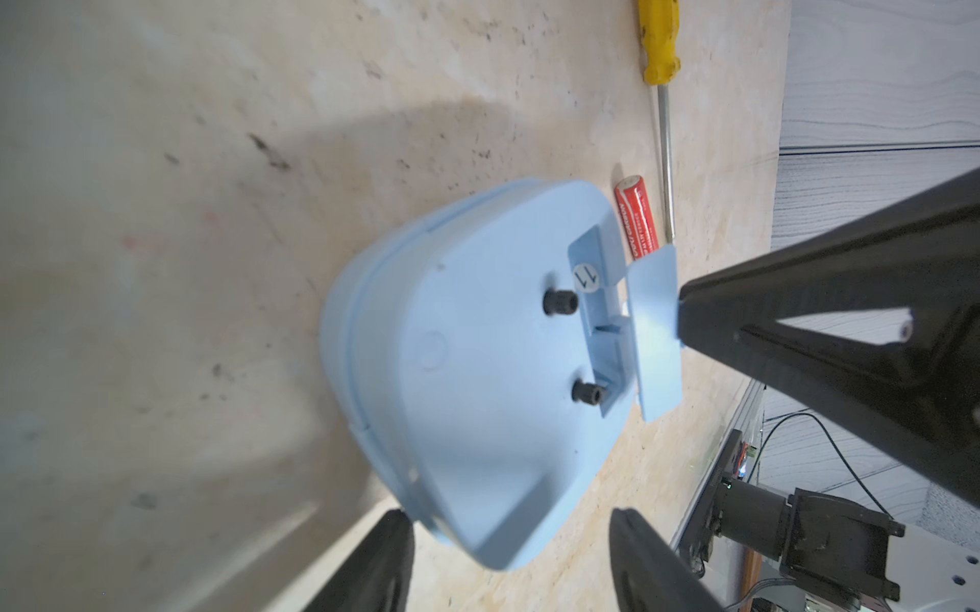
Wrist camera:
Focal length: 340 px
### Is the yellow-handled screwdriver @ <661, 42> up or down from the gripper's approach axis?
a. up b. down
a

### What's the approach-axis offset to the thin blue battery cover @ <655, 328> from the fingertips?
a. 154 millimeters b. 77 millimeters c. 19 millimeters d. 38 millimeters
c

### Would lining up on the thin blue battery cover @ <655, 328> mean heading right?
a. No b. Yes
b

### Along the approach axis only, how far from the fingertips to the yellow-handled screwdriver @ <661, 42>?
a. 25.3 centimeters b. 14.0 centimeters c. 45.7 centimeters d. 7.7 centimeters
b

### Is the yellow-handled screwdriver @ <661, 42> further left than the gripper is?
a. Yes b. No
b

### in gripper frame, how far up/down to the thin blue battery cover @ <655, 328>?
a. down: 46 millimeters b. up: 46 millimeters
b

